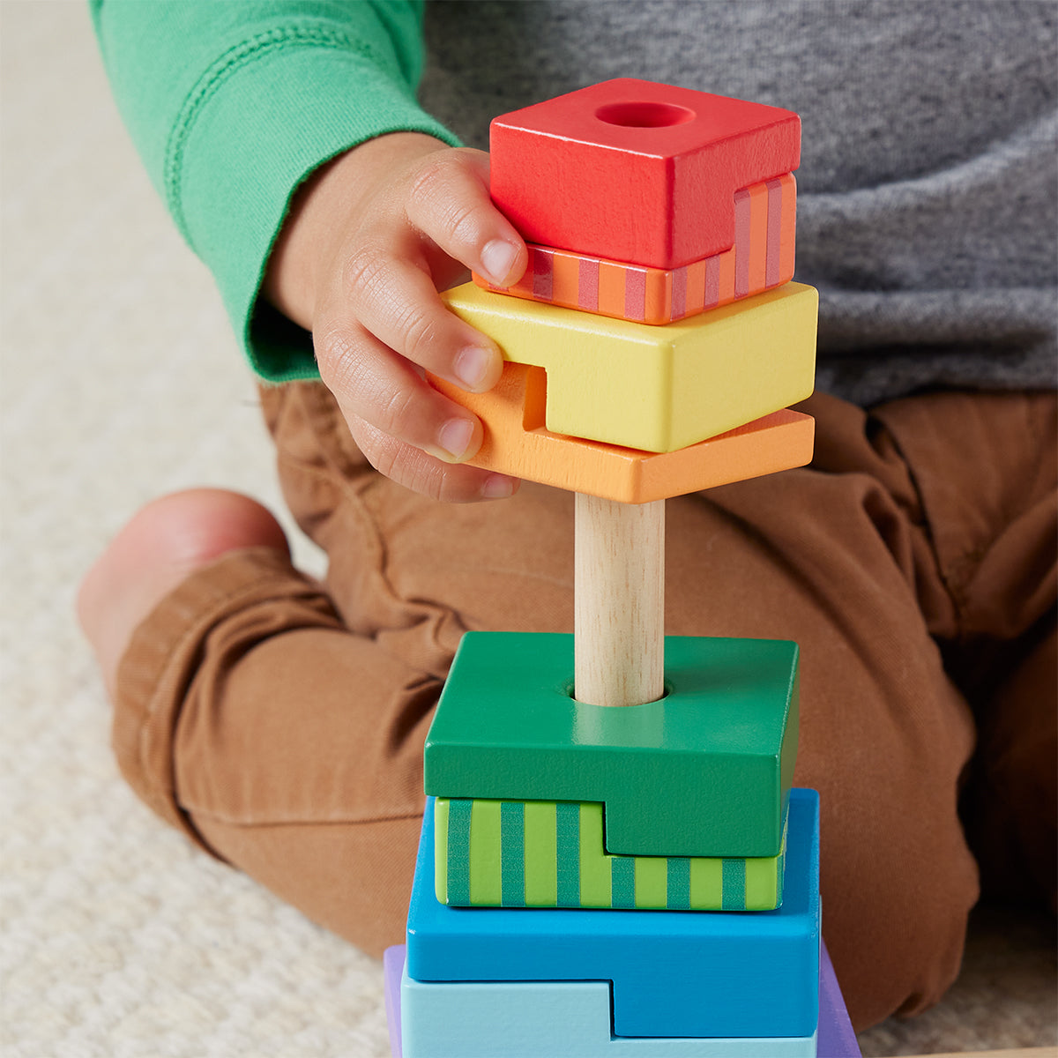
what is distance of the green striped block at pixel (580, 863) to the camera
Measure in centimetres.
36.8
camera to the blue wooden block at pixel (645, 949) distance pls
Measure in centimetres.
36.6
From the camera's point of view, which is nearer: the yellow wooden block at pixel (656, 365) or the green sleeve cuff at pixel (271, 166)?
yellow wooden block
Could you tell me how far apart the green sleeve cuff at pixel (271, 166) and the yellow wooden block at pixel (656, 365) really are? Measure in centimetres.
15.0
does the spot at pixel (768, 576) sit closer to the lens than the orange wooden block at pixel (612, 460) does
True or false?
false
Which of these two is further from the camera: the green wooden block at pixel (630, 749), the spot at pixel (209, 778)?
spot at pixel (209, 778)
